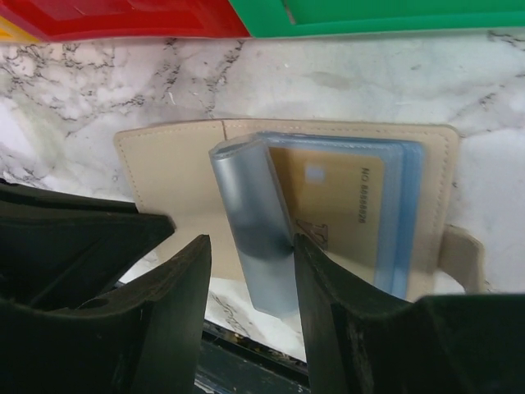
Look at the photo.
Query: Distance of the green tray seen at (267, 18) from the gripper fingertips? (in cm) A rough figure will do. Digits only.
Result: 9
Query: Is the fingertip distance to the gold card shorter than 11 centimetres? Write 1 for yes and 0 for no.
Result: 1
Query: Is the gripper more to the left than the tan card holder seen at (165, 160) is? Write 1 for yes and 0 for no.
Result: 0
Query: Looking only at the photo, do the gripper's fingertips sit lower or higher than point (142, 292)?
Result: higher
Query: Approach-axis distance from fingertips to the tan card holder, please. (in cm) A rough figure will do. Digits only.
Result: 5
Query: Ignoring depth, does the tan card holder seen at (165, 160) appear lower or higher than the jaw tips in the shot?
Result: higher
